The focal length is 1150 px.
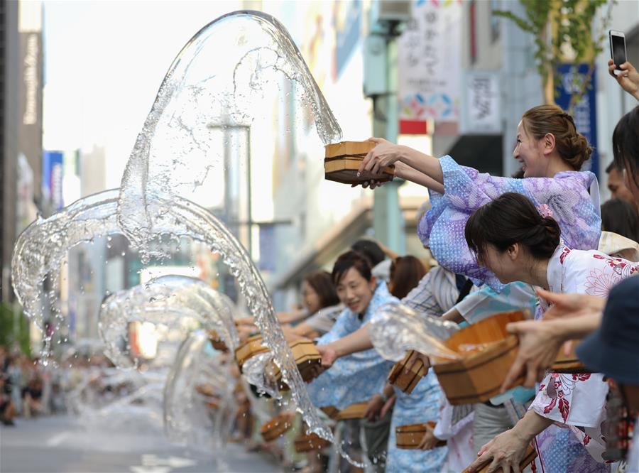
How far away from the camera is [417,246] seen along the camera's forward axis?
81.5ft

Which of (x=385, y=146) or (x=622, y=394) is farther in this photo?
(x=385, y=146)

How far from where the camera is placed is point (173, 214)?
16.2 feet

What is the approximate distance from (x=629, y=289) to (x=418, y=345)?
51cm

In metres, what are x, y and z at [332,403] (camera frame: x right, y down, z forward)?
(0.07, 0.93, 6.37)

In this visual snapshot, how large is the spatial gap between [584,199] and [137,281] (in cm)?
428

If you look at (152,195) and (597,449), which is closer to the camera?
(597,449)

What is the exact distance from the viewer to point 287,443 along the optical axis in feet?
26.0

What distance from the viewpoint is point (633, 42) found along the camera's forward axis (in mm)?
13586

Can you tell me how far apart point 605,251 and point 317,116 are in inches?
46.1

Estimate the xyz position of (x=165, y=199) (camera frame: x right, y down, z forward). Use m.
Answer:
(-0.65, -0.16, 4.81)

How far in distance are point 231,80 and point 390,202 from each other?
6.45m

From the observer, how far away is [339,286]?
608cm

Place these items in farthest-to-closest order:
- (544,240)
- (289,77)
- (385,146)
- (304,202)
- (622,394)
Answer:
1. (304,202)
2. (289,77)
3. (385,146)
4. (544,240)
5. (622,394)

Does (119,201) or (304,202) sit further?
(304,202)

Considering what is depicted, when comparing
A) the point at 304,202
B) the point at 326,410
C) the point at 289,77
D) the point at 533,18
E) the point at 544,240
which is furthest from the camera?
the point at 304,202

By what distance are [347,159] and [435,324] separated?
4.70 feet

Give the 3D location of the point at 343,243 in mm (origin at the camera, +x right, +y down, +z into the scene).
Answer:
(595, 186, 28734)

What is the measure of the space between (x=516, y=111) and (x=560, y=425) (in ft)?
49.1

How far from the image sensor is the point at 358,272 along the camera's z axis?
6.03 meters

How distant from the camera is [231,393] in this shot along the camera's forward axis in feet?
44.5

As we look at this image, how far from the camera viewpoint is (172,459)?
12.5 meters

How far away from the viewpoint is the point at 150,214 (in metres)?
4.79
